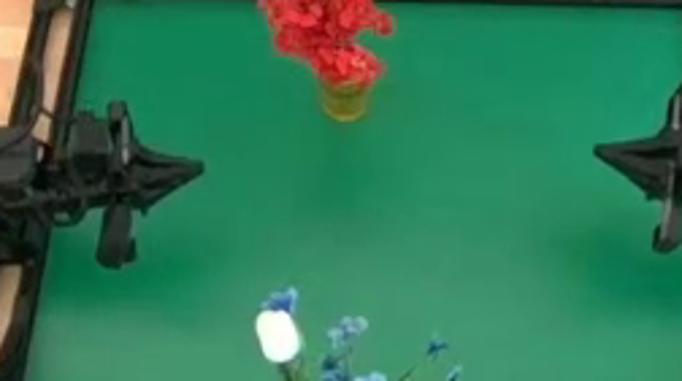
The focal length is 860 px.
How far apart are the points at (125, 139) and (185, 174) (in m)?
0.087
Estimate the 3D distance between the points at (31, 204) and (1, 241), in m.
0.088
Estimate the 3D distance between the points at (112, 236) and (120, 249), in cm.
2.1
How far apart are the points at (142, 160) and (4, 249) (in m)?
0.193
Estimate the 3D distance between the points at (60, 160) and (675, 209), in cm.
62.7
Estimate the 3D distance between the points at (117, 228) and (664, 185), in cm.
55.3
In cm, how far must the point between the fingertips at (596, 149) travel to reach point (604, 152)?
1.1
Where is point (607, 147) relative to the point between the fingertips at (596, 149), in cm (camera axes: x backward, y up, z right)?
0.7, 0.3, 1.0
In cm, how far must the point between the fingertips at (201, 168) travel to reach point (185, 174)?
2.1
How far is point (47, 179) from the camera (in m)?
0.876
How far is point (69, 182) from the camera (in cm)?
86.9
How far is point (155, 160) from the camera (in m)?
0.913
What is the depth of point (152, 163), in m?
0.910
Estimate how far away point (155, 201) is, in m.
0.919
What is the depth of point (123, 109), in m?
0.934
